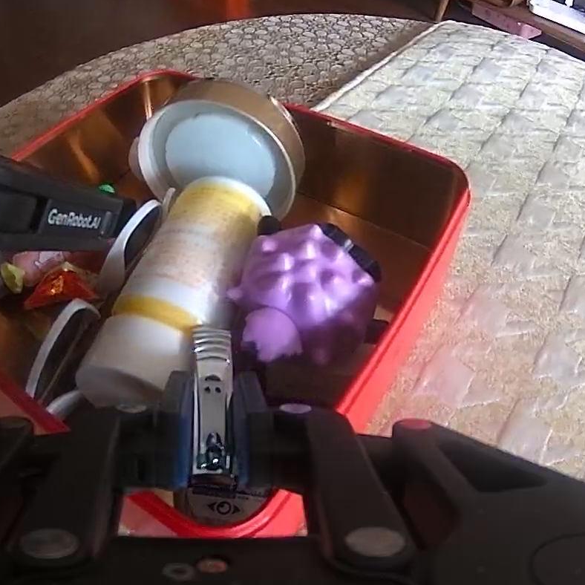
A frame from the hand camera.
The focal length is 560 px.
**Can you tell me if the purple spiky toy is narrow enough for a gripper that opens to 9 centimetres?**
Yes

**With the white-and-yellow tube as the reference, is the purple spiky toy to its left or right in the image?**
Right

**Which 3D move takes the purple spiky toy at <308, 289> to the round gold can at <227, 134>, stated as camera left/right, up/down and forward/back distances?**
2.5 centimetres left / 6.3 centimetres up / 5.9 centimetres forward

